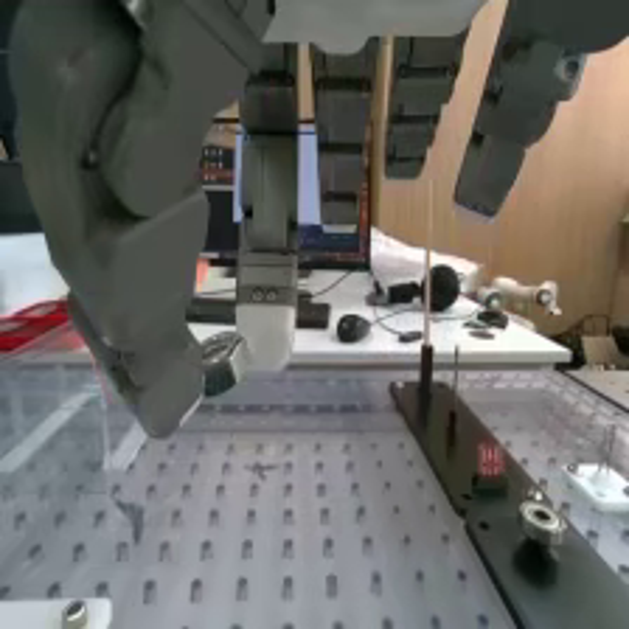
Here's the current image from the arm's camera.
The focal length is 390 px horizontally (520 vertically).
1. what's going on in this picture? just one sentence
a grey robot hand holds a small metallic part between its fingers above a perforated surface, with a dark board of parts to the right and a cluttered white desk behind.
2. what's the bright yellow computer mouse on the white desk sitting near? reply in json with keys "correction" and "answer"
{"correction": "the mouse is black, not yellow", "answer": "it's near a keyboard and some cables"}
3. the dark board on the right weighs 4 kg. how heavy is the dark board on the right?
4 kg
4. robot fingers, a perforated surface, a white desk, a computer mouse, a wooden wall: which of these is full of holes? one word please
perforated
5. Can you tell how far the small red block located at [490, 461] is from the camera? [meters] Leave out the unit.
0.28
